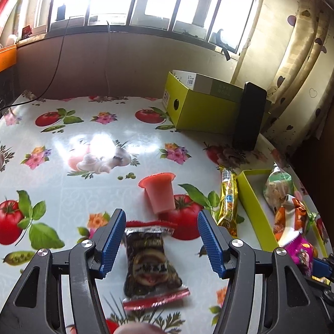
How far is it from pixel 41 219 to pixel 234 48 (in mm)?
770

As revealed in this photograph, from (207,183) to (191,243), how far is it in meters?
0.10

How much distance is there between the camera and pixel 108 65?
1.350 feet

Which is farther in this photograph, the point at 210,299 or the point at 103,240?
the point at 210,299

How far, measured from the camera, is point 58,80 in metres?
0.38

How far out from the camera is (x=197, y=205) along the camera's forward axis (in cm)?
21.3

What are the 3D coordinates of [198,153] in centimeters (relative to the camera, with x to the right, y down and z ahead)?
(6.0, -2.5, 29.5)

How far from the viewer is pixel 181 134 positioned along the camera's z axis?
0.33m

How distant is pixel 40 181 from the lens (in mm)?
171

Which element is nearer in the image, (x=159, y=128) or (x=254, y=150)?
(x=159, y=128)

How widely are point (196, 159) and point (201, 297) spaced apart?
220mm

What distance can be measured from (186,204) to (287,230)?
0.16 meters

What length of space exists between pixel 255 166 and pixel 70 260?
1.215 feet

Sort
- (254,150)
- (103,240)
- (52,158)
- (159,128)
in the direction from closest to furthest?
1. (103,240)
2. (52,158)
3. (159,128)
4. (254,150)

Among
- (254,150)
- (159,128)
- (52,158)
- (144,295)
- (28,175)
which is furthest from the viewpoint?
(254,150)

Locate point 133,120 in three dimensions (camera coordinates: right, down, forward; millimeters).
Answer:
(-74, -103, 330)

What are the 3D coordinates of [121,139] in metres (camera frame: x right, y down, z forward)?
(-0.082, -0.051, 0.275)

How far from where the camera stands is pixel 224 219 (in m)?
0.18

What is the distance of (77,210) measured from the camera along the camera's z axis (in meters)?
0.16

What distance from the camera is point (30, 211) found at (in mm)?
139

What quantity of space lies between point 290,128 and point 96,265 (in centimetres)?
98.5

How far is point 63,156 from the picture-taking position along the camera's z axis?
214 mm

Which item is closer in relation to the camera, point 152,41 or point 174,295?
point 174,295
